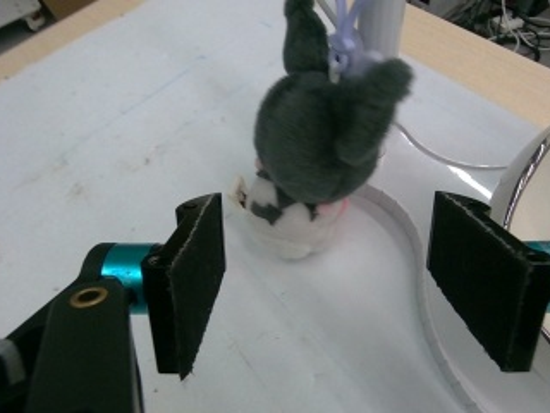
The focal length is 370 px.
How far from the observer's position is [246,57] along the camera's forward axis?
12.87 inches

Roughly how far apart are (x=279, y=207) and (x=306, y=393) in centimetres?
9.4

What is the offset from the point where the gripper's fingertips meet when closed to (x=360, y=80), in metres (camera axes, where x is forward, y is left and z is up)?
(0.032, -0.020, 0.056)

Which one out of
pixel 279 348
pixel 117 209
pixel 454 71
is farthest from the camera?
pixel 454 71

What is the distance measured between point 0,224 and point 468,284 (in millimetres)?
308

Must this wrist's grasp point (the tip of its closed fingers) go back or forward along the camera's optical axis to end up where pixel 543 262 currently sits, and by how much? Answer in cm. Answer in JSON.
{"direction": "back", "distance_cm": 4.2}

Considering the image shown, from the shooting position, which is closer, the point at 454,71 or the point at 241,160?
the point at 241,160

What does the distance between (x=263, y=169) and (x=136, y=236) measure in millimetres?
112

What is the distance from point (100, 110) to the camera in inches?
12.66

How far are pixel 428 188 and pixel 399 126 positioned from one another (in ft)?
0.163

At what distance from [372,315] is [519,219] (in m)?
0.087

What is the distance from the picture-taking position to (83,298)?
66 mm

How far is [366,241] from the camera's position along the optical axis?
0.222 meters

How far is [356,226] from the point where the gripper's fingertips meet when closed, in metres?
0.122

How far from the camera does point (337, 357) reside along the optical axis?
19.3cm

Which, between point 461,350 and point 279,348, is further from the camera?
point 279,348

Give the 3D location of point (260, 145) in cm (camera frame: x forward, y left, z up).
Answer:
(17.6, 0.7, 2.9)

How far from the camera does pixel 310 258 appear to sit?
0.222 meters

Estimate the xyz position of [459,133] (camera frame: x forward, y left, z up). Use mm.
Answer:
(250, -126, 50)

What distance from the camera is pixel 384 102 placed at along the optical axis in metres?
0.138

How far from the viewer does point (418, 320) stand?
19.5cm

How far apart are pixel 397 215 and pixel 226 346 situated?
12.4 cm

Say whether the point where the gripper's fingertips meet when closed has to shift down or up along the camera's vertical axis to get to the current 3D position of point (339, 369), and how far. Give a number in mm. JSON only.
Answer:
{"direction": "down", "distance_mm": 77}

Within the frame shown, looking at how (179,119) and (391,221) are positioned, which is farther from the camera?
(179,119)

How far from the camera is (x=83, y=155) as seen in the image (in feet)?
0.977

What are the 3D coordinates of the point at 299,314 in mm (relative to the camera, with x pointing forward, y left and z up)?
(207, -14, -60)

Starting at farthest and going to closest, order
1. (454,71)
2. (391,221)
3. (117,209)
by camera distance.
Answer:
(454,71)
(117,209)
(391,221)
